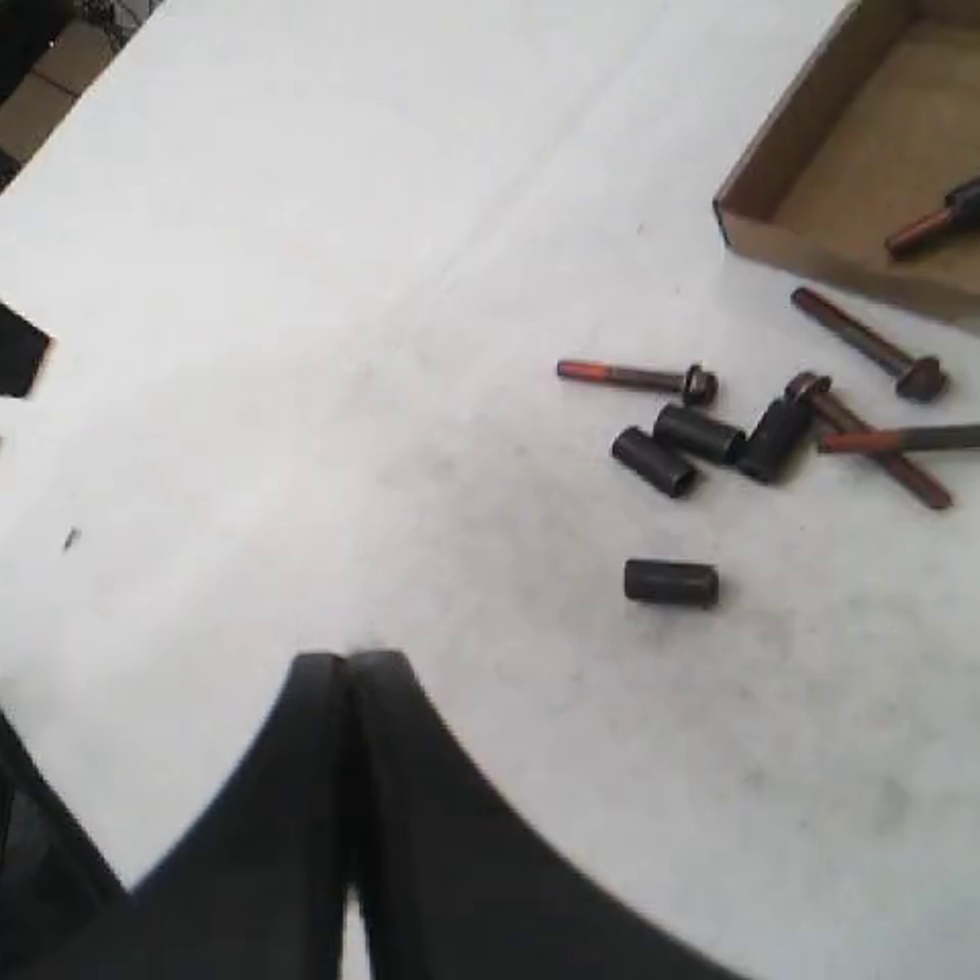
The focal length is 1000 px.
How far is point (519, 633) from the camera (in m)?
0.440
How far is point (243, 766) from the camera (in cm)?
8.9
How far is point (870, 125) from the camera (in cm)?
46.5
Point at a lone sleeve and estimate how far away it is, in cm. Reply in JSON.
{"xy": [670, 582], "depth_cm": 40.4}
